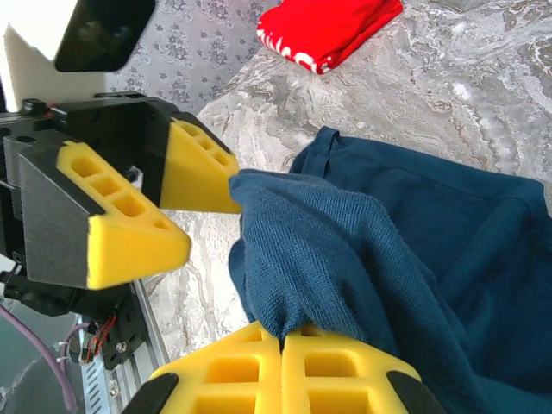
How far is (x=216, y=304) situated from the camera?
396 mm

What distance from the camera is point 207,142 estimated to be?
200mm

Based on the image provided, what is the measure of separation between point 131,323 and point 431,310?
1.466ft

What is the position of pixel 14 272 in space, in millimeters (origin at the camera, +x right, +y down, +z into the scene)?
(-293, 73, 371)

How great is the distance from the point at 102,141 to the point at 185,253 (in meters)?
0.084

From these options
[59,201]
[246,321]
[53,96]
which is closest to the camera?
[59,201]

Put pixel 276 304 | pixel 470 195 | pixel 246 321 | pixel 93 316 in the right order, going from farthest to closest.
pixel 93 316 → pixel 246 321 → pixel 470 195 → pixel 276 304

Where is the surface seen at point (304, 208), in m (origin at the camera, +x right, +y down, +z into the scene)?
(0.007, 0.000, 0.091)

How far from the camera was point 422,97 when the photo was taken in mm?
391

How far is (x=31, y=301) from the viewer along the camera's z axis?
0.384 meters

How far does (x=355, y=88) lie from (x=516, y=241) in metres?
0.295

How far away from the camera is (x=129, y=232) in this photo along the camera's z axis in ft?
0.398

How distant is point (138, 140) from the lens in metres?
0.199

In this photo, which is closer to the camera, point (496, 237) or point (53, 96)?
point (53, 96)

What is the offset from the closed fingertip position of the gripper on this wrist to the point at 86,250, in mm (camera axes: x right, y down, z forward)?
(-70, -20, 28)

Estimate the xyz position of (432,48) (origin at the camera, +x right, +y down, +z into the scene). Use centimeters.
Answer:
(19.7, -20.1, 42.2)

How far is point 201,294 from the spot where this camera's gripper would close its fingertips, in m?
0.344

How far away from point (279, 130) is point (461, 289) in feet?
1.112

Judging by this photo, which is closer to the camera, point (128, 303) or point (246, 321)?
point (246, 321)

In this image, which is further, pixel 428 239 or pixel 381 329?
pixel 428 239

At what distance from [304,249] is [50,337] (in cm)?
63.8

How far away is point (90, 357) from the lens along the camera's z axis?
0.448 m

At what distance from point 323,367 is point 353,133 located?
37.9 cm

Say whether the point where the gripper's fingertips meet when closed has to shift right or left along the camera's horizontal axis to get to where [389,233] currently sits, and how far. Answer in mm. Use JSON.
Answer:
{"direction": "right", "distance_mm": 27}

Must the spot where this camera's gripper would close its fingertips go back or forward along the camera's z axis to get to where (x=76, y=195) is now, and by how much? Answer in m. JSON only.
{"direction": "forward", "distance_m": 0.024}

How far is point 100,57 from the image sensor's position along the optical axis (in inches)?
6.03

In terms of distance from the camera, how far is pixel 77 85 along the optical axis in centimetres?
17.7
